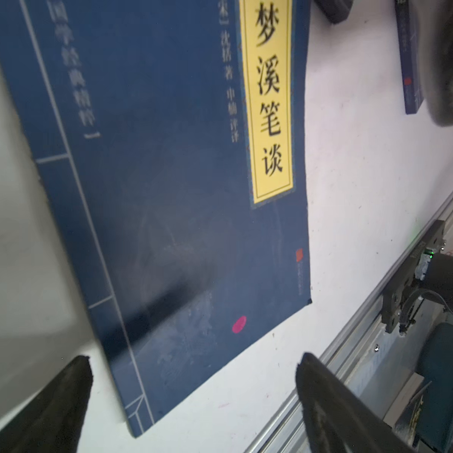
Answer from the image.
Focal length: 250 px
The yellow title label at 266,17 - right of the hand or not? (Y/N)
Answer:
Y
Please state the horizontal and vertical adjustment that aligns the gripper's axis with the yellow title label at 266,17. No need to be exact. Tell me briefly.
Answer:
You'd move 3 centimetres right and 12 centimetres up.
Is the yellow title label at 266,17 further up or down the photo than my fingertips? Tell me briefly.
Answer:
In the photo, the yellow title label at 266,17 appears further up.
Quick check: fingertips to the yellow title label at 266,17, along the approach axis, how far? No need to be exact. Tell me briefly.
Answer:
Around 8 centimetres to go.
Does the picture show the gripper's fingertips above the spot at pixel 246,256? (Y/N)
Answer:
N.
